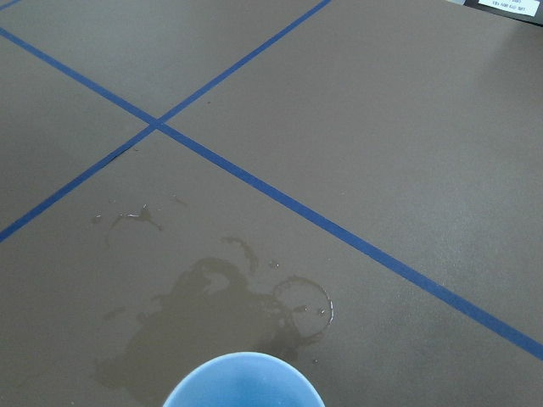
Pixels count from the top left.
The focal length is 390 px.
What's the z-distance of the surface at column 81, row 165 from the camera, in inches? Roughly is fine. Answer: 15
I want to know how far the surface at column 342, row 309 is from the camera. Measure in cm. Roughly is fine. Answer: 28
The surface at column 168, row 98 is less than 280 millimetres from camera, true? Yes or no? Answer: No.
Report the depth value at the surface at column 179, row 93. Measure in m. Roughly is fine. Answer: 0.44
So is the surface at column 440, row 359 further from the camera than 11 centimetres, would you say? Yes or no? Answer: Yes.
